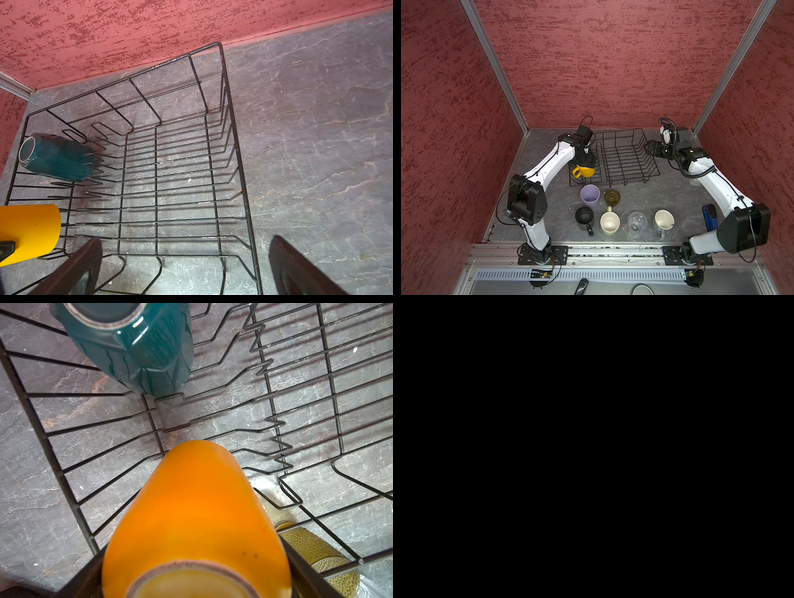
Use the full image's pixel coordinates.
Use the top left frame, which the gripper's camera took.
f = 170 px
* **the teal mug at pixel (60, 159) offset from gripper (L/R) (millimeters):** 241 left
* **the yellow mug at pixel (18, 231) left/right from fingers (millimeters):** 246 left
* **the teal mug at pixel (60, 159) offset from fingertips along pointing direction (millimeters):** 227
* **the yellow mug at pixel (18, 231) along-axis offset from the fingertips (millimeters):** 113
